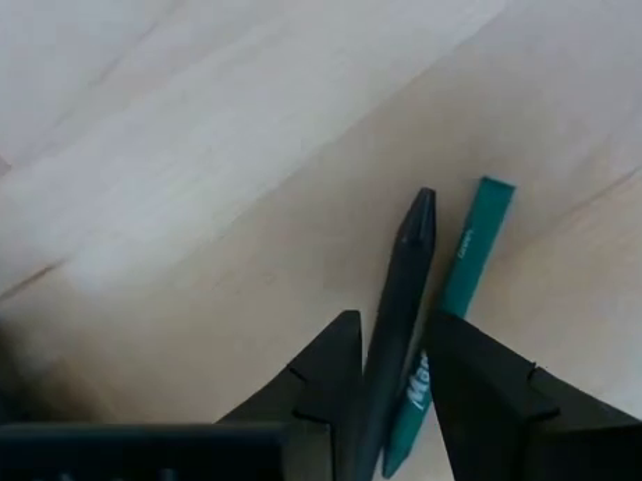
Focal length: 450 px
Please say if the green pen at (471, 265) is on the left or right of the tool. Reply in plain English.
Compared with the jaws, the green pen at (471, 265) is off to the right.

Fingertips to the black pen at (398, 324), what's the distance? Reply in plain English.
The distance separating the black pen at (398, 324) from the fingertips is 4 millimeters.

